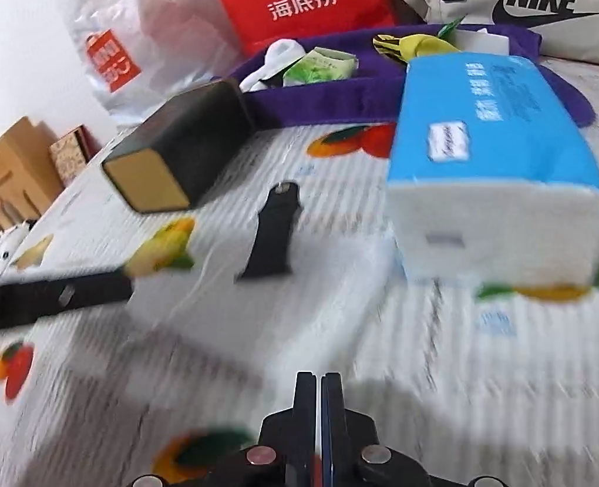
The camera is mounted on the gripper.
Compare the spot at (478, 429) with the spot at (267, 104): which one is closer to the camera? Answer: the spot at (478, 429)
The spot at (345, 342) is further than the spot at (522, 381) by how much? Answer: approx. 3.9 cm
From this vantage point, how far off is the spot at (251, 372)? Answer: approx. 15.0 cm
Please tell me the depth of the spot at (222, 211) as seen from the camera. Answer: approx. 25.6 cm
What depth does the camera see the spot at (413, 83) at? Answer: approx. 18.6 cm
